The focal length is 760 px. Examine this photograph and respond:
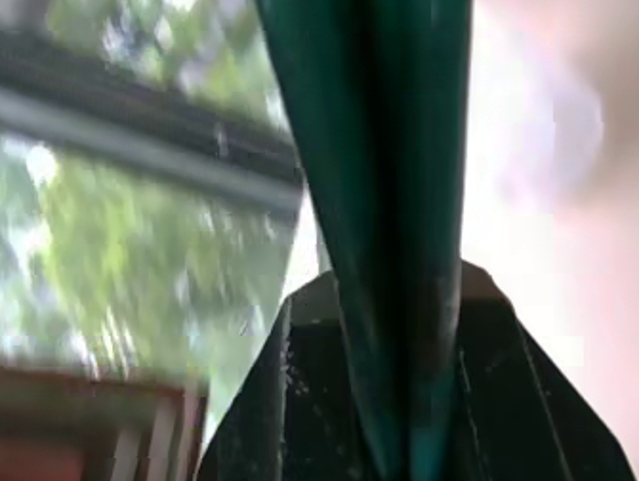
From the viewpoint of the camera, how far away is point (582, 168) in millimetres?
407

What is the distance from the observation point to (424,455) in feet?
0.210

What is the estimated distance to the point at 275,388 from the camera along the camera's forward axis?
67mm

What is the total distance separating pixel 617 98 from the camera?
403mm

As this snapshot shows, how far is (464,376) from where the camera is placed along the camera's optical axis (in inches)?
2.61

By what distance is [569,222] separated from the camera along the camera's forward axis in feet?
1.337

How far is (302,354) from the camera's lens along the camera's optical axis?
0.070 m

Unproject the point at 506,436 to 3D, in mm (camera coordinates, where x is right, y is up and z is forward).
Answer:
(15, -16, 62)

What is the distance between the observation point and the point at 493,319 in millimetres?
73

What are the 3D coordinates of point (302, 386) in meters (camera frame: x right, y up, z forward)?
(-0.002, -0.013, 0.066)

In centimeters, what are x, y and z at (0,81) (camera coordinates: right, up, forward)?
(-31.7, 15.9, 74.1)

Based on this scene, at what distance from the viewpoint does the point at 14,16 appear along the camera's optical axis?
729mm
